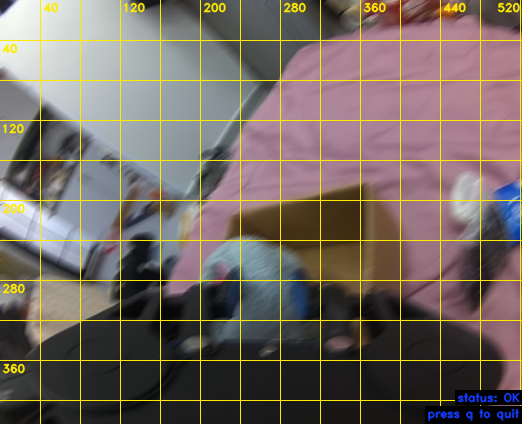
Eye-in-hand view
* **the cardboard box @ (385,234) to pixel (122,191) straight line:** 97.0in
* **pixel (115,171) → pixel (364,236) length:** 94.2in
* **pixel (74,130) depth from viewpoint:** 70.3in
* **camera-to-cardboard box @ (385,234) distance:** 6.3in
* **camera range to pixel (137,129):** 41.9in
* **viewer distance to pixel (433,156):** 8.2in
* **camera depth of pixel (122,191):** 82.4in
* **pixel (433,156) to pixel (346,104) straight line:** 7.0in
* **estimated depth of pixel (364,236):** 8.9in
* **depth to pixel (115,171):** 78.3in
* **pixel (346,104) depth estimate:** 13.4in
